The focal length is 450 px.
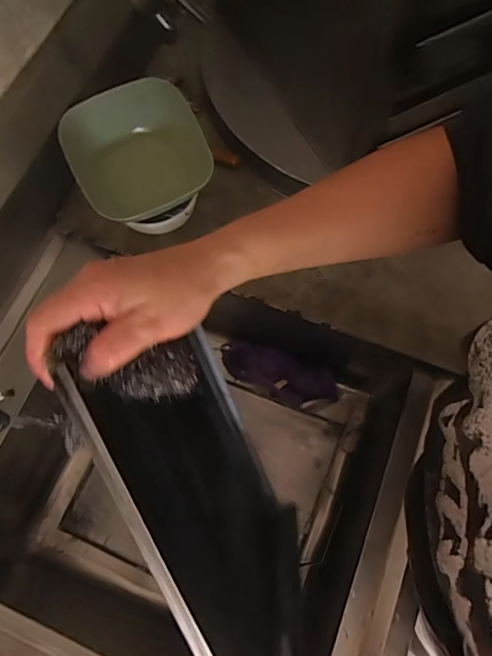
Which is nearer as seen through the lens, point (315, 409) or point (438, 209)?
point (438, 209)

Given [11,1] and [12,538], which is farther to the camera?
[12,538]

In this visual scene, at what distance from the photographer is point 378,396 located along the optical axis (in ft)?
2.244

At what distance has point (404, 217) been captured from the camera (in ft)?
1.048

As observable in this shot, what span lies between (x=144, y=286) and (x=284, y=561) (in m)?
0.427

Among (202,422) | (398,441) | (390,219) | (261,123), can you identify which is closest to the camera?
(390,219)

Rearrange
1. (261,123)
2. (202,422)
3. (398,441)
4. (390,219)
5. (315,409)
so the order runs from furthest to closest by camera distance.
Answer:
1. (315,409)
2. (261,123)
3. (398,441)
4. (202,422)
5. (390,219)

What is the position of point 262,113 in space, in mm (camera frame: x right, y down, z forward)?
(23, -293, 613)

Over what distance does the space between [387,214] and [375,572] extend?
0.362 meters

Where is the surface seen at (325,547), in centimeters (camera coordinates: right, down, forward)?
(11.2, 30.7, 63.0)

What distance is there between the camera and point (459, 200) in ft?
1.060

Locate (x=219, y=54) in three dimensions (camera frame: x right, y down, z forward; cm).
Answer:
(-3.5, -36.2, 59.5)

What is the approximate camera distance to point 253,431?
68.4 centimetres

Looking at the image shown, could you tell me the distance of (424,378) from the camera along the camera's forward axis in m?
0.542

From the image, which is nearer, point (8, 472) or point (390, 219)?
point (390, 219)

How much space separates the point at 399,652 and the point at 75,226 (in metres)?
0.588

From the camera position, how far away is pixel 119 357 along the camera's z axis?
25.2 centimetres

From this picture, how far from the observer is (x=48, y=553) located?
630 mm

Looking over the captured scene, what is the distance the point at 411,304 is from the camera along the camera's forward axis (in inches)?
21.11

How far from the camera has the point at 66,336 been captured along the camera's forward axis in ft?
0.818

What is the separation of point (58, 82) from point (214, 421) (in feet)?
1.699

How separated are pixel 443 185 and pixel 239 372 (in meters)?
0.459

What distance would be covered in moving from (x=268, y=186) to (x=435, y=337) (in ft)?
0.926
